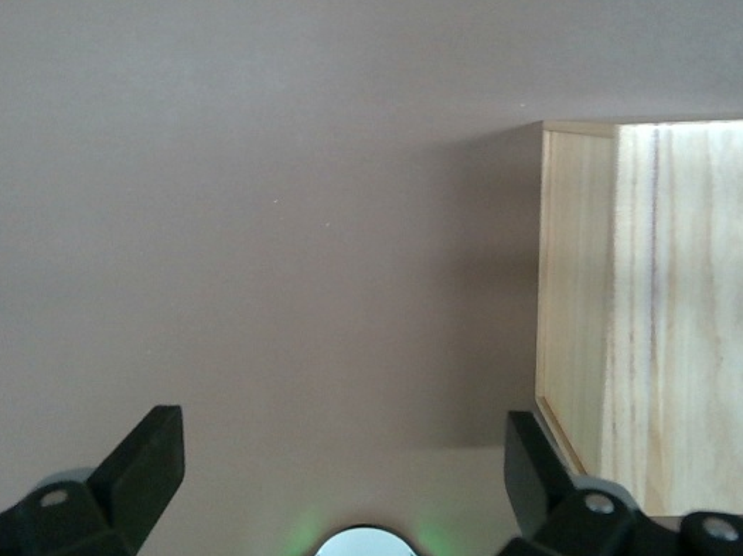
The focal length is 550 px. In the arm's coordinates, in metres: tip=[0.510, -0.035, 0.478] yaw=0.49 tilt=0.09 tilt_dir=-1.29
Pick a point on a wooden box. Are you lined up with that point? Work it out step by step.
Wooden box: pixel (681, 374)
Going straight down, the gripper lands at: (378, 216)
Offset right in the image ≈ 0.253 m
Offset up in the image ≈ -0.106 m
Image right, in the arm's axes = (cos(yaw), sin(yaw)) = (cos(0.49), sin(0.49)) = (0.882, 0.471)
Image up, in the arm's axes = (-sin(yaw), cos(yaw)) = (-0.471, 0.882)
Move = offset right * image right + offset up * image up = 0.253 * (0.882, 0.471) + (-0.106) * (-0.471, 0.882) = (0.273, 0.026) m
New position = tip + move = (0.510, -0.035) + (0.273, 0.026) = (0.783, -0.009) m
Length of the move = sqrt(0.273^2 + 0.026^2) = 0.274 m
Lined up (within 0.02 m)? 0.274 >= 0.02, so no
